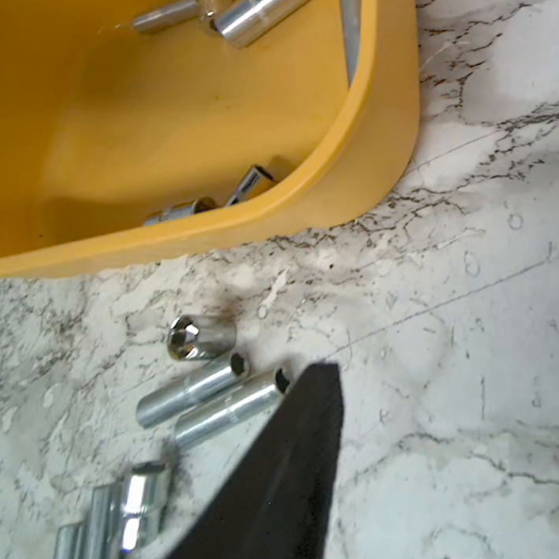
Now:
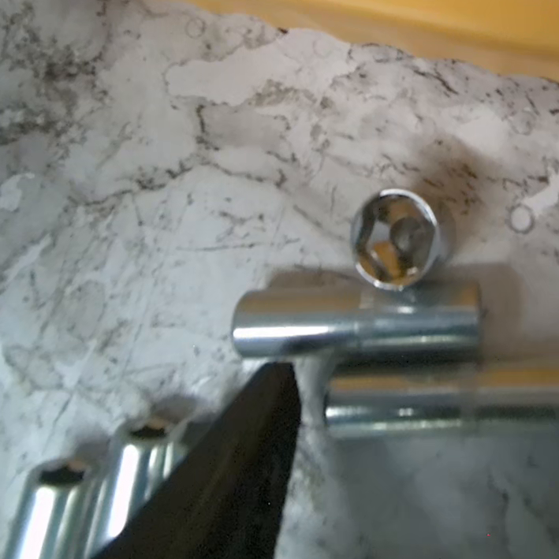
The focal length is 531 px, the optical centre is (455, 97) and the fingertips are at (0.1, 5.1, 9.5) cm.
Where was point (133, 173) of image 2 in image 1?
[100, 363]
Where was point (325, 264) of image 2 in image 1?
[184, 371]
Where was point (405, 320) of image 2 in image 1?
[204, 381]
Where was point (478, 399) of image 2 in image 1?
[235, 406]
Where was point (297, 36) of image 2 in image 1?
[164, 264]
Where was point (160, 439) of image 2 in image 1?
[119, 491]
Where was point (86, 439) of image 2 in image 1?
[89, 510]
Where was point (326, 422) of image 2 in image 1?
[177, 442]
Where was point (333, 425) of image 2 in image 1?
[180, 442]
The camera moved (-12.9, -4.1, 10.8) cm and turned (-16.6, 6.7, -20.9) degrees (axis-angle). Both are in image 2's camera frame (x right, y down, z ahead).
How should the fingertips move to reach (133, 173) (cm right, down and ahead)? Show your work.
Match in image 1: (100, 363)
Lens distortion: small
Without the rotation = (100, 363) rotated by (16.6, -6.7, 20.9) degrees = (-18, 56)
Disparity in x = -18 − 133 = -151 px
Pixels from centre = -18 − 455 = -473 px
Depth = (focal length × move right − pixels from centre × move ahead) / disparity = (531 × (-12.9) − (-473) × 10.8) / (-151) = (-6849.9 − (-5108.4)) / (-151) = -1741.5 / (-151) = 11.5 cm
Right of the camera = (x − centre x) × depth / focal length = (133 − 455) × 11.5 / 531 = -7.0 cm
Down from the camera = (y − centre y) × depth / focal length = (173 − 97) × 11.5 / 531 = 1.6 cm
From the fingertips = (right, down, depth) − fingertips = (-7.0, 1.6, 11.5) − (0.1, 5.1, 9.5) = (-7.1, -3.5, 2.0) cm
Between the fingers? no
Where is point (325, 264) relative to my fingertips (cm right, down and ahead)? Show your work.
Match in image 1: (184, 371)
Lens distortion: small
Without the rotation = (184, 371) rotated by (16.6, -6.7, 20.9) degrees = (71, 92)
Disparity in x = 71 − 325 = -254 px
Pixels from centre = 71 − 455 = -384 px
Depth = (focal length × move right − pixels from centre × move ahead) / disparity = (531 × (-12.9) − (-384) × 10.8) / (-254) = (-6849.9 − (-4147.2)) / (-254) = -2702.7 / (-254) = 10.6 cm
Right of the camera ≈ -2.6 cm
Down from the camera ≈ 3.1 cm
From the fingertips = (right, down, depth) − fingertips = (-2.6, 3.1, 10.6) − (0.1, 5.1, 9.5) = (-2.7, -2.0, 1.1) cm
Between the fingers? no
